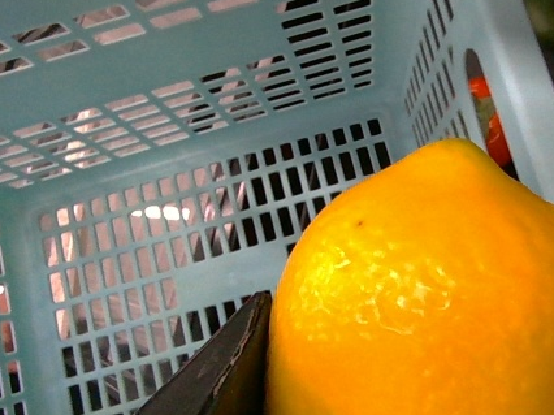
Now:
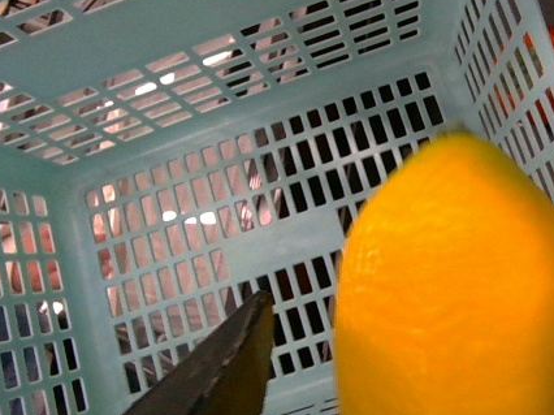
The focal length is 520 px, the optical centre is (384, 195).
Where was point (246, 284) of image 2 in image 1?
[195, 313]
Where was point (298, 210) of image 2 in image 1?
[249, 244]
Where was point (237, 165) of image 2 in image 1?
[192, 197]
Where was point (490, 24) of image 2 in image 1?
[433, 91]
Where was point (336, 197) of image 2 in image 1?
[286, 233]
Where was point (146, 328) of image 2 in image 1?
[93, 352]
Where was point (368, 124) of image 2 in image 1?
[321, 165]
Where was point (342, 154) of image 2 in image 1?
[294, 192]
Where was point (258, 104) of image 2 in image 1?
[215, 140]
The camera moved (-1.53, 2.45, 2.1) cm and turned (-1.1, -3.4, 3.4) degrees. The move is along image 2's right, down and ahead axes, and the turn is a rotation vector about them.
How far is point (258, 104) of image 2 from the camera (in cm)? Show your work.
Same point in image 1: (215, 140)
Lens distortion: small
Without the rotation = (215, 140) rotated by (1.1, 3.4, -3.4) degrees = (245, 140)
Disparity in y = 140 - 104 = 36 px
Pixels from centre = 140 - 195 = -55 px
Depth = (focal length × move down - pixels from centre × move ahead) / disparity = (520 × 2.45 - (-55) × 2.1) / 36 = (1274 - (-115.5)) / 36 = 1389.5 / 36 = 38.6 cm
